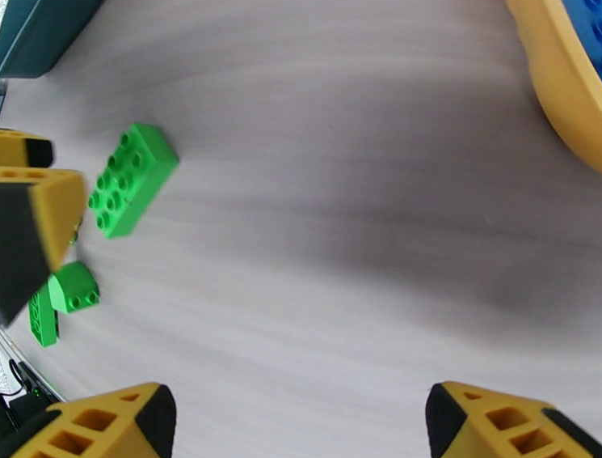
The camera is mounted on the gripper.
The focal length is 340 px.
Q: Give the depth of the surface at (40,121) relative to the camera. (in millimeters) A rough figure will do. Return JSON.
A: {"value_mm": 244}
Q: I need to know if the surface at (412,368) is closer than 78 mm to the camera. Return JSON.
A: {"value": false}
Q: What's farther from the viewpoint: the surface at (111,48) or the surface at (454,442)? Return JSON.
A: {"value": "surface at (111,48)"}
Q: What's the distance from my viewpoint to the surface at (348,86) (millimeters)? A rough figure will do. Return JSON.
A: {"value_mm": 132}
